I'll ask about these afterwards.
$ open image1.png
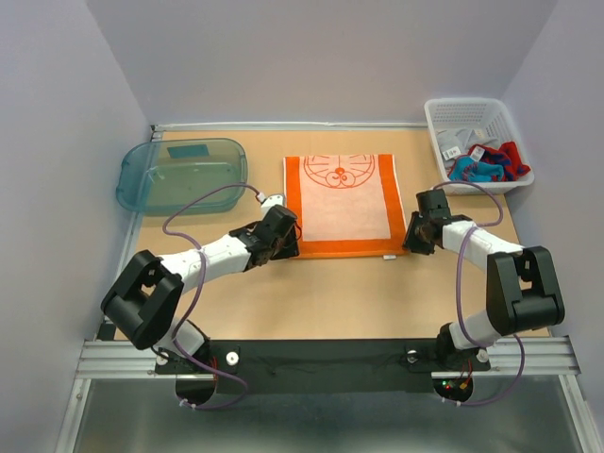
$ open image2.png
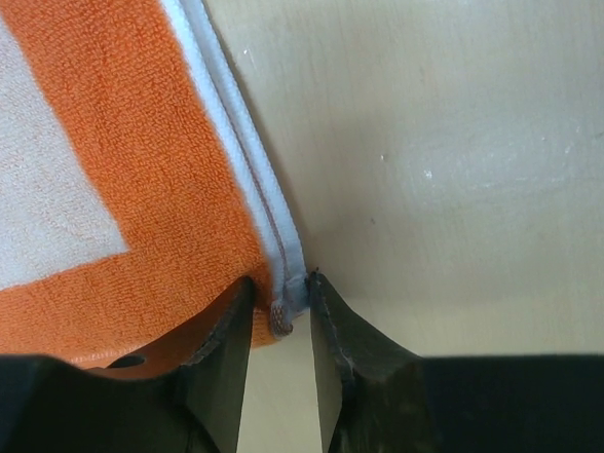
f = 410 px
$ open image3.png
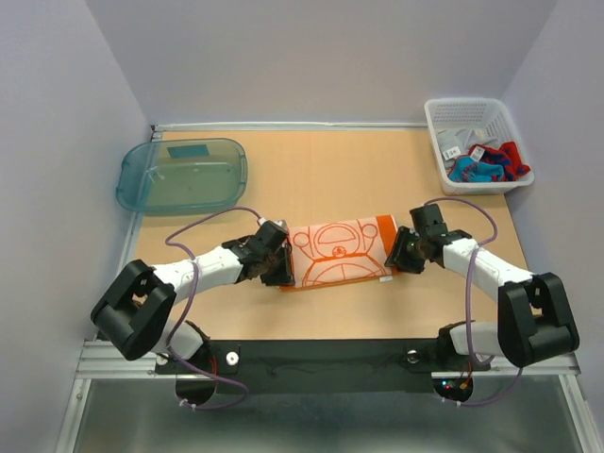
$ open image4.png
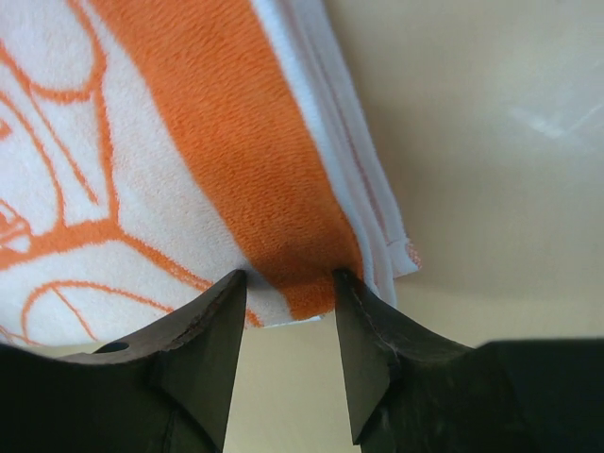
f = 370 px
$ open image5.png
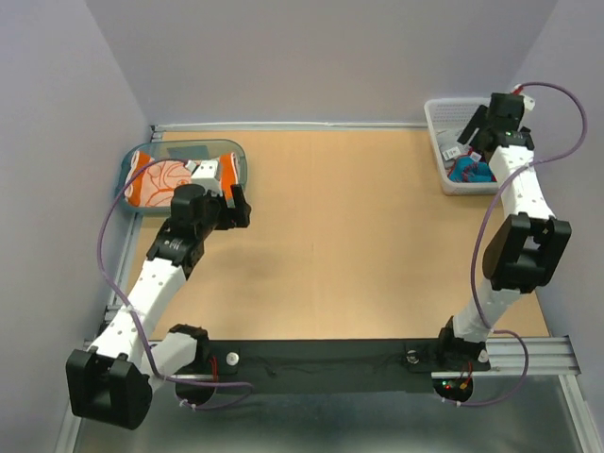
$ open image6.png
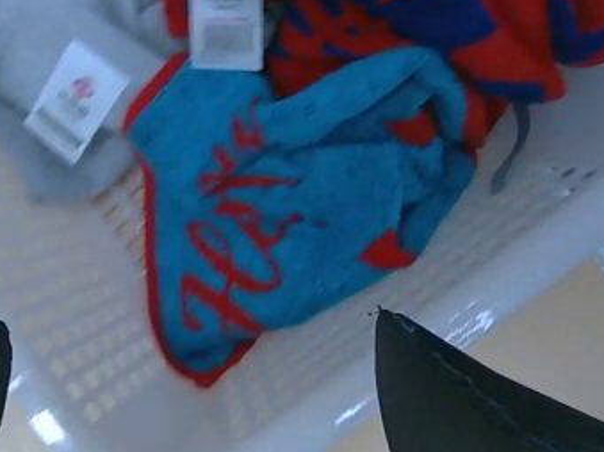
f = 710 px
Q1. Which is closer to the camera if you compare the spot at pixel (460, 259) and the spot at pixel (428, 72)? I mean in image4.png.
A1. I'd say the spot at pixel (428, 72).

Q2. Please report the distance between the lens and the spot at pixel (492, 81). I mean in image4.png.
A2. The camera is 10 centimeters from the spot at pixel (492, 81).

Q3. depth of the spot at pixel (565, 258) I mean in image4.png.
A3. I'd estimate 12 centimeters.

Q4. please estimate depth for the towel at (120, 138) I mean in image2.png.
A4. It's 13 centimeters away.

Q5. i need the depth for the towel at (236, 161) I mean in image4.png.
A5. Maybe 13 centimeters.

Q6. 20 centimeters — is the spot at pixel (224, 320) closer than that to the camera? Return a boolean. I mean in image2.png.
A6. True

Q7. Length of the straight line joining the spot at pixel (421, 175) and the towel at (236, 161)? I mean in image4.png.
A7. Roughly 6 centimeters in a straight line.

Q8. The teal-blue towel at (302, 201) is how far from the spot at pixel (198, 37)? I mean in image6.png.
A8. It's about 8 centimeters.

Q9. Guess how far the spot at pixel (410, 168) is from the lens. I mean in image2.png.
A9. Maybe 13 centimeters.

